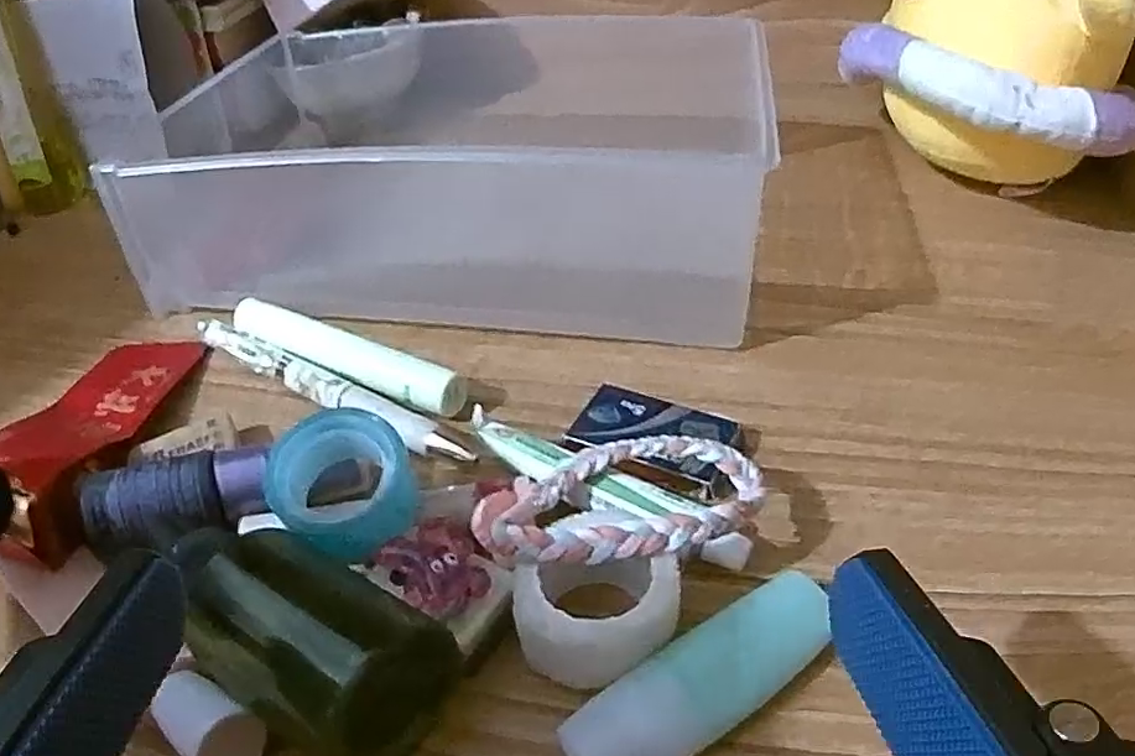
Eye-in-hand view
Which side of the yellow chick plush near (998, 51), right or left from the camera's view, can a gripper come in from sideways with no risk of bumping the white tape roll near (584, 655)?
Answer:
Right
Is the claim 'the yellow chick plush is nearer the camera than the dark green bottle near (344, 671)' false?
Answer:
Yes
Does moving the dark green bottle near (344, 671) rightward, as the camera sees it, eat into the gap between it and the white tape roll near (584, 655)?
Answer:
Yes
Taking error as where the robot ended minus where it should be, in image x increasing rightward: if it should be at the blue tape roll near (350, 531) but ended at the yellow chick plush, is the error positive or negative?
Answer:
Positive
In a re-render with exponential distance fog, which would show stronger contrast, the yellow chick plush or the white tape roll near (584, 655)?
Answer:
The white tape roll
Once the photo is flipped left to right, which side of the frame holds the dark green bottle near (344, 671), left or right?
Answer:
Right
